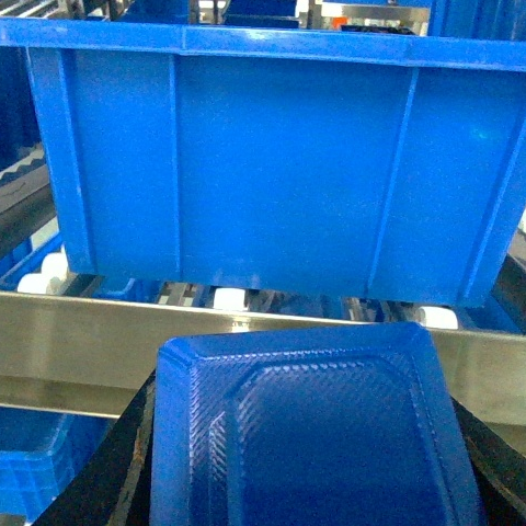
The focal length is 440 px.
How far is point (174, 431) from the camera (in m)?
0.066
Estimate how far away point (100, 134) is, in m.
0.279
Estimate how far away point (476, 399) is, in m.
0.270
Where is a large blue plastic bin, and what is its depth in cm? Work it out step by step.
Pixel: (333, 163)
Opposite edges: (273, 288), (287, 30)
Span in pixels = √((287 − 273)² + (288 − 30)²) = 258 px
True span ≈ 16.3 cm
Distance from the camera = focal length × true span ÷ span in pixels = 440 × 16.3 ÷ 258 = 27.8 cm
